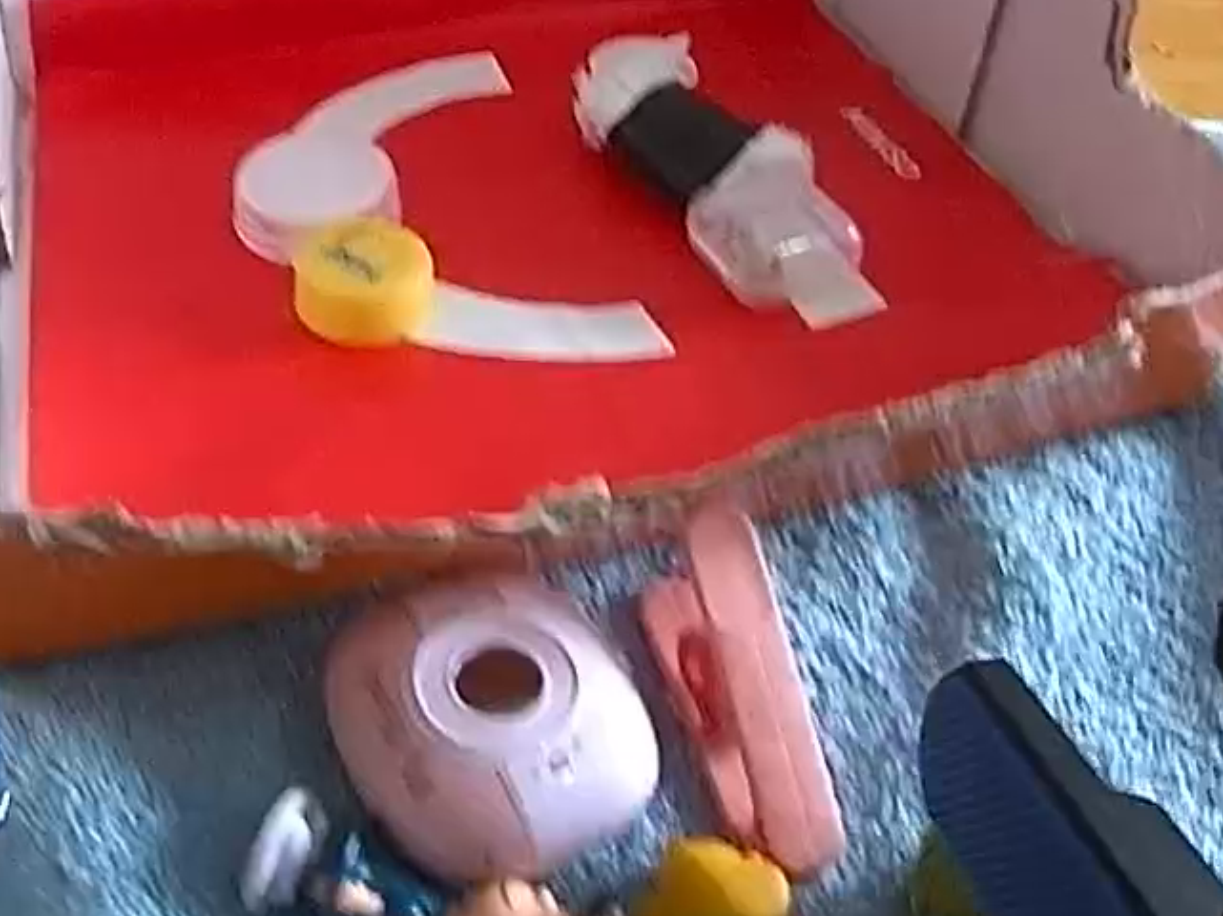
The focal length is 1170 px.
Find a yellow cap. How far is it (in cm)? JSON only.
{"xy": [361, 287], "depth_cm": 24.3}
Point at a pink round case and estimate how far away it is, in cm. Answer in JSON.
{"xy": [495, 728], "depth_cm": 16.1}
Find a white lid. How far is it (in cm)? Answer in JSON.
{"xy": [304, 184], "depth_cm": 27.3}
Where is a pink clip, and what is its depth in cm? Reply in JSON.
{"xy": [743, 707], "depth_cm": 16.8}
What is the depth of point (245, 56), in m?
0.336
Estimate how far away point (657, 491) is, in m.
0.168
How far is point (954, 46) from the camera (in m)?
0.316
